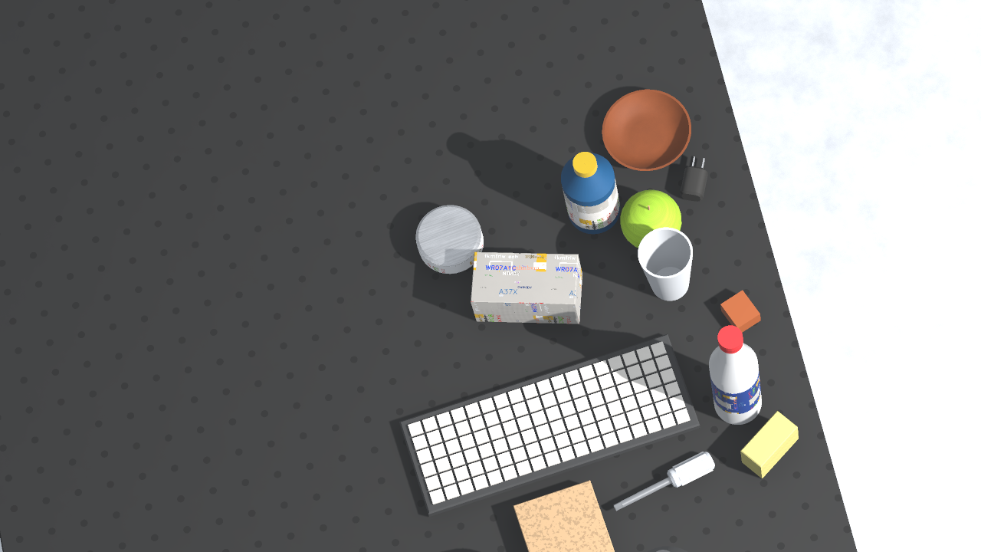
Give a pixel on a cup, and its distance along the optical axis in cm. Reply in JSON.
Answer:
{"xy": [667, 262], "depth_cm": 442.1}

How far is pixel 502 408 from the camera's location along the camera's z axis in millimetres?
4373

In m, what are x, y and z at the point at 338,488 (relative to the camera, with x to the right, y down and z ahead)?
(-0.192, 0.268, 4.371)

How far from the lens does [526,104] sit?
4.543 metres

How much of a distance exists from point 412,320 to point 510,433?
209 mm

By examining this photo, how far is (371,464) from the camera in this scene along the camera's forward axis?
172.39 inches

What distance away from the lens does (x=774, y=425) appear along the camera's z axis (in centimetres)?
429.2

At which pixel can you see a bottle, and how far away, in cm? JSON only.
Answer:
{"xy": [735, 378], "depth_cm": 420.7}

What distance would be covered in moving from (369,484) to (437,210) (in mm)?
370

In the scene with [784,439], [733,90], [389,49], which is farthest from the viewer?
[733,90]

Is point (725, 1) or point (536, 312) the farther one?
point (725, 1)

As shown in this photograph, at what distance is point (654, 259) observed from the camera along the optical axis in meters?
4.399

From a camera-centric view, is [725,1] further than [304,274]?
Yes

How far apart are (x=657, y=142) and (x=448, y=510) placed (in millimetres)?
560

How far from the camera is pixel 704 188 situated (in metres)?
4.458

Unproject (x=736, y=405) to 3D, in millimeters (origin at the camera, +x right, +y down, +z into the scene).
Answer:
(305, 161, 4282)

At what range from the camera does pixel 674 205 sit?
4406mm

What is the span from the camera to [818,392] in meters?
5.098

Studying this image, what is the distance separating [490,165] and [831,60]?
0.956 metres
